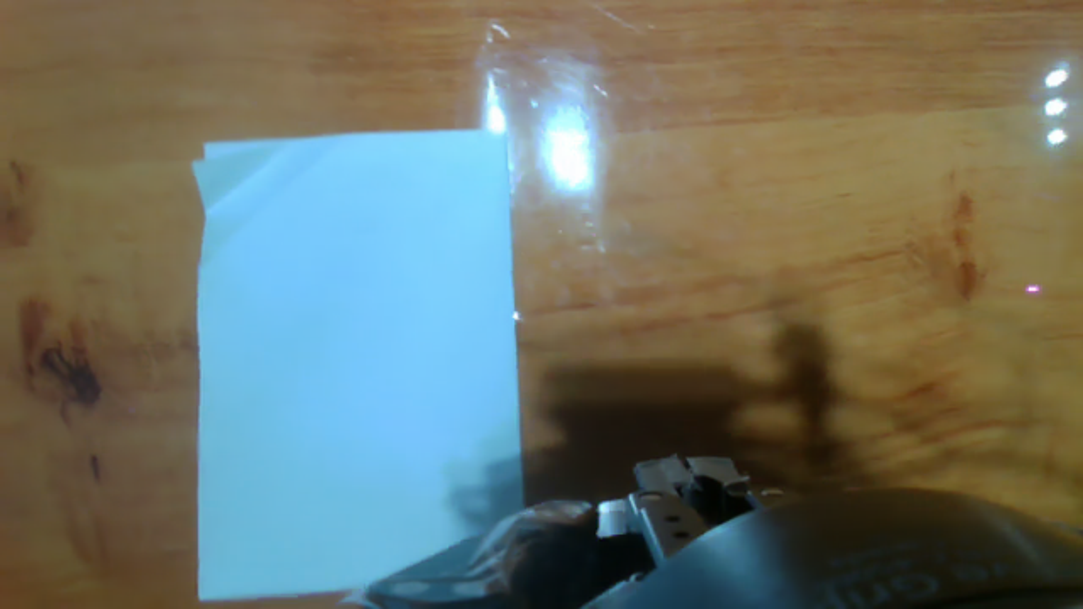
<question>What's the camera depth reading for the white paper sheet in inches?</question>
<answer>14.9 inches</answer>
